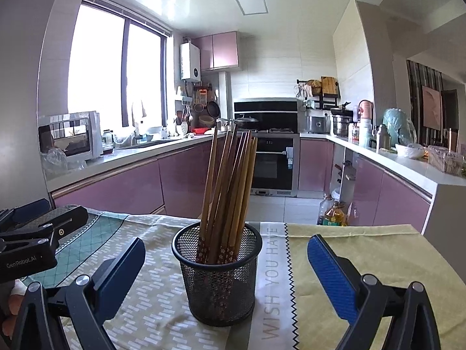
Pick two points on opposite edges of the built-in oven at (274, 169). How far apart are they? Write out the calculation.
Actual size: about 77.2 cm
Opposite edges: (274, 195), (276, 133)
Size in the image = sqrt((276 - 274)^2 + (195 - 133)^2) = 62 px
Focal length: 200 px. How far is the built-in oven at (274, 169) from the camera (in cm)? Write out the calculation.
Distance = focal length * actual size / size in the image = 200 * 77.2 / 62 = 249.0 cm
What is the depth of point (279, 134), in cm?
225.4
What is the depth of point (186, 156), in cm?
158.0
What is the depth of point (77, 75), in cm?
106.3
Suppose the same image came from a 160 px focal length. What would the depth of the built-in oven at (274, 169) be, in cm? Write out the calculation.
Distance = focal length * actual size / size in the image = 160 * 77.2 / 62 = 199.2 cm
